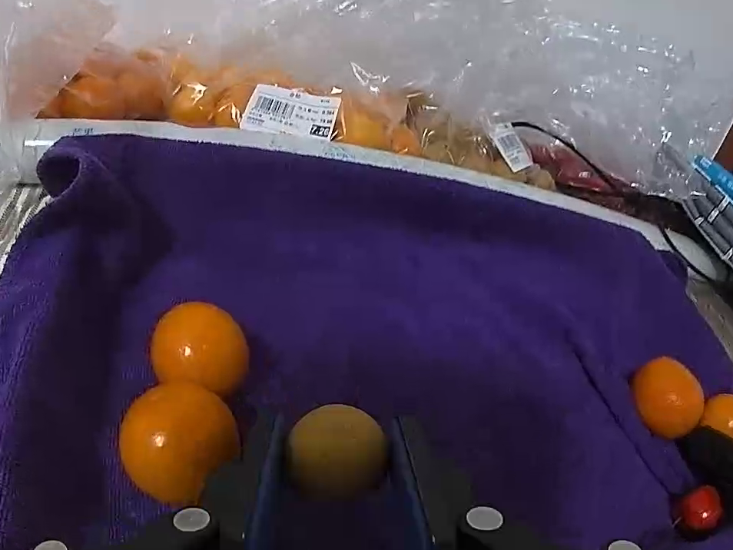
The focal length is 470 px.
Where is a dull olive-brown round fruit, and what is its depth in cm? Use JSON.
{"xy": [336, 451], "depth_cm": 10.6}
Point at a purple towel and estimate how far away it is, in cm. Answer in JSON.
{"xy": [382, 276], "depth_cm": 21.7}
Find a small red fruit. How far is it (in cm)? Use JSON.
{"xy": [700, 509], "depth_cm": 14.2}
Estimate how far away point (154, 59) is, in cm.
27.7
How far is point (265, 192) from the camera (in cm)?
21.2
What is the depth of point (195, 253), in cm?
19.7
